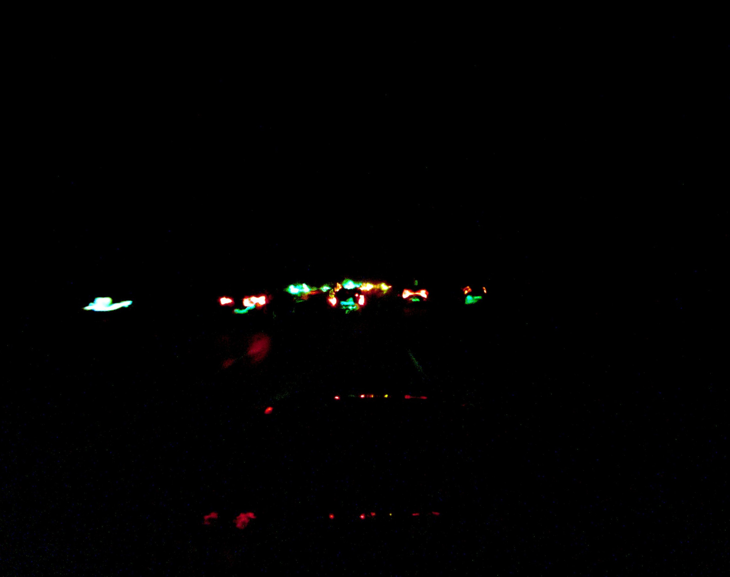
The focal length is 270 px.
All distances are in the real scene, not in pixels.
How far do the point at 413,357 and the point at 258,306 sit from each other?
18.8ft

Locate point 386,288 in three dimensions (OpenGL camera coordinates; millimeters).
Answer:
(4155, -321, -67933)

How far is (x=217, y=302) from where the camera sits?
8611mm

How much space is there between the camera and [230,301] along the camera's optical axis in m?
8.69

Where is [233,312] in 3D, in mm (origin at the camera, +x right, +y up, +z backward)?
(-4334, -789, -8632)

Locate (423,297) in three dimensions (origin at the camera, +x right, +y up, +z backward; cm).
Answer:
(341, -67, -1754)

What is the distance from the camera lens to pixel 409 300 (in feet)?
57.3

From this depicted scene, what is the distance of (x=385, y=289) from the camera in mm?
67926

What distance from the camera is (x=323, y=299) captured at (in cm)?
1154

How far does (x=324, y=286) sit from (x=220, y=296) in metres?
3.96

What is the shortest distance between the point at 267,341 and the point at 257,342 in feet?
0.81

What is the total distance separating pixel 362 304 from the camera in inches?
457

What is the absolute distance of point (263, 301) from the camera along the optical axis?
29.4ft

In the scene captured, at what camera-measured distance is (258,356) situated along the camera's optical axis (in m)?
5.87

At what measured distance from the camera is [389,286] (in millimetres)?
68061
